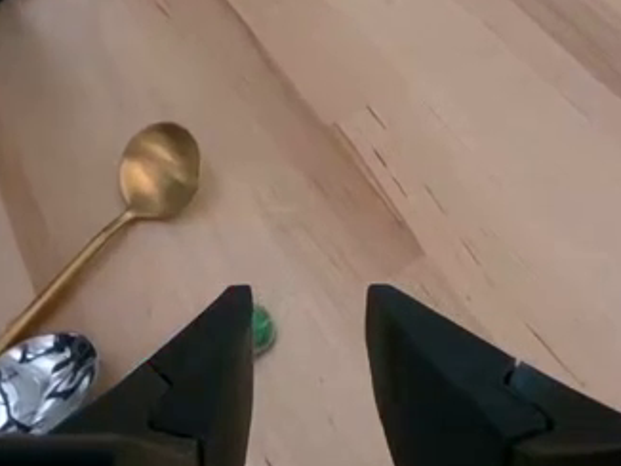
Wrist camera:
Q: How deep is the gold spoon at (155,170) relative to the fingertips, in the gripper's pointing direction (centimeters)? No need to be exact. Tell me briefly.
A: Looks like 14 centimeters.
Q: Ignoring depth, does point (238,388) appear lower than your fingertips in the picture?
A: Yes.
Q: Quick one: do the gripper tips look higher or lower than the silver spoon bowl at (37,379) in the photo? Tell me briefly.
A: In the photo, the gripper tips appear higher than the silver spoon bowl at (37,379).
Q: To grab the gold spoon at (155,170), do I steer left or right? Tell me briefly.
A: My answer: left.
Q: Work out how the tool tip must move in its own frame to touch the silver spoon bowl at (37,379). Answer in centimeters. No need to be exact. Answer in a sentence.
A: It's 9 centimeters to the left, 7 centimeters down and 8 centimeters forward in the gripper's frame.
